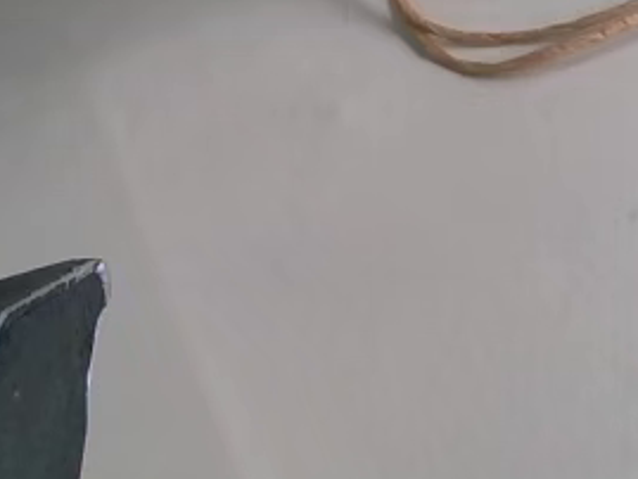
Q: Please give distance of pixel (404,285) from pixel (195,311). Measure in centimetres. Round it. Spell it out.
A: six centimetres
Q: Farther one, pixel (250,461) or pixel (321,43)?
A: pixel (321,43)
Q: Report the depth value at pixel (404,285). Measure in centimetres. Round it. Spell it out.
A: twenty-five centimetres
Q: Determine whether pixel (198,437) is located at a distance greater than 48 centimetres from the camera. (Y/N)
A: N
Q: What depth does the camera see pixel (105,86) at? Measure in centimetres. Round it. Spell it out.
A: thirty centimetres
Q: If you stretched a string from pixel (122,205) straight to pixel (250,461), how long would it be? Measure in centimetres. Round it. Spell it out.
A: nine centimetres
